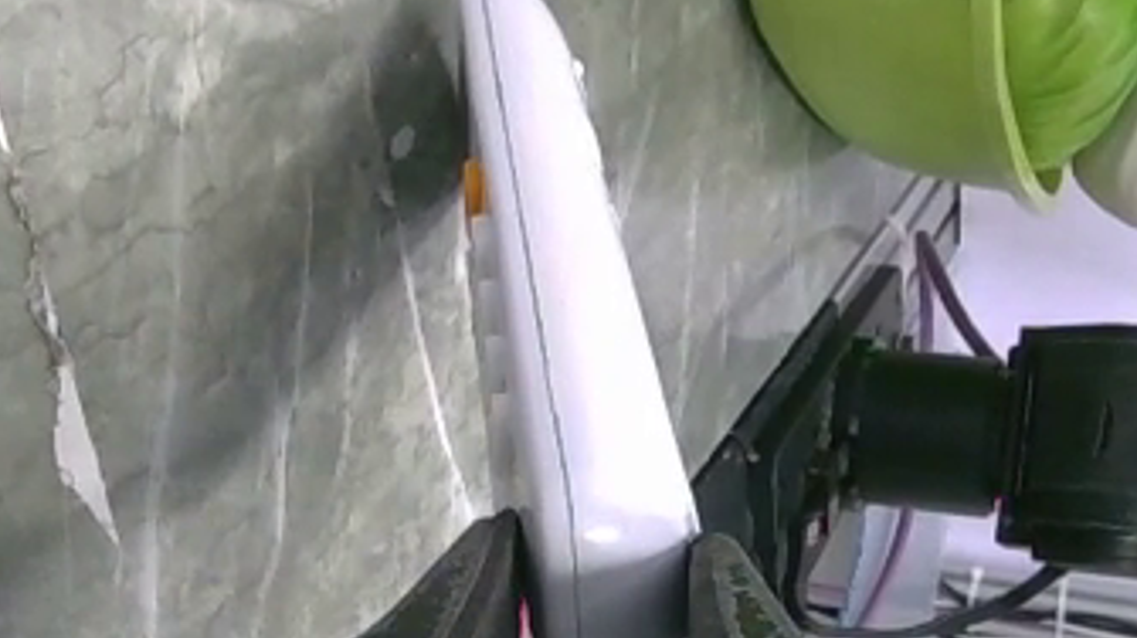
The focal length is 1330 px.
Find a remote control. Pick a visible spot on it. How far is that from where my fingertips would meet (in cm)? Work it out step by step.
Where the fingertips would meet: at (611, 560), depth ≈ 14.9 cm
Remote control: at (551, 361), depth ≈ 15.0 cm
Forward = object depth - fingertip depth = 15.0 - 14.9 = 0.1 cm
Right of the fingertips ≈ -0.7 cm
Down from the fingertips ≈ -2.2 cm
Straight-line distance = √(forward² + right² + down²) = √(0.1² + (-0.7)² + (-2.2)²) = 2.3 cm
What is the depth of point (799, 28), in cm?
38.6
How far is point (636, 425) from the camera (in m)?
0.147
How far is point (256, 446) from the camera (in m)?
0.206
